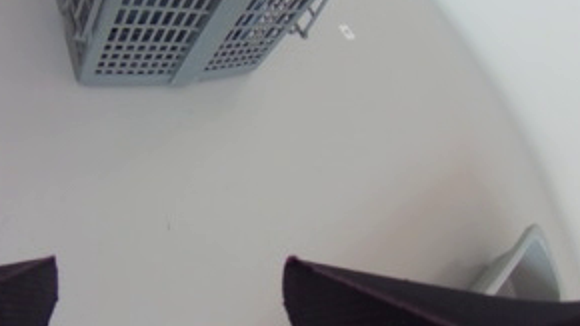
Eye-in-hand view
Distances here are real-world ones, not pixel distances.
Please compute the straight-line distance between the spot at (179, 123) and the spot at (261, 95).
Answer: 3.1 inches
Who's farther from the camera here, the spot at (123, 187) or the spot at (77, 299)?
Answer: the spot at (123, 187)
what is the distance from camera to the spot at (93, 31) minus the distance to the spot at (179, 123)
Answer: -3.0 inches
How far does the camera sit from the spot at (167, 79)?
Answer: 11.5 inches
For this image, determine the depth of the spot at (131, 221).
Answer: 9.8 inches
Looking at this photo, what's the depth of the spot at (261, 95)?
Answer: 13.8 inches
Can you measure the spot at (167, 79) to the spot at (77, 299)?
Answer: 6.1 inches
